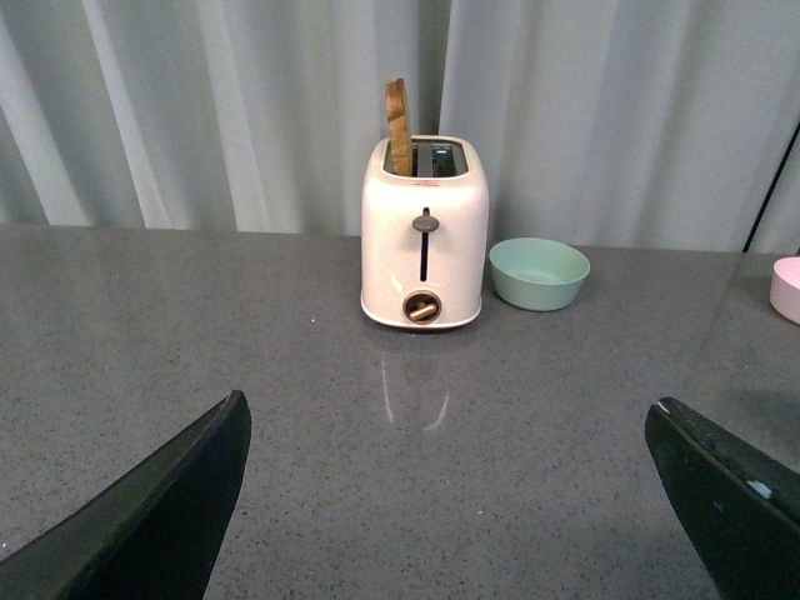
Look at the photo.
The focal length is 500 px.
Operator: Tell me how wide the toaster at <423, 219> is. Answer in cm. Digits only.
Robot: 12.2
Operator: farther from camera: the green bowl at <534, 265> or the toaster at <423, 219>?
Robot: green bowl
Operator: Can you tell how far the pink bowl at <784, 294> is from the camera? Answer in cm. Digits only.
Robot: 58.6
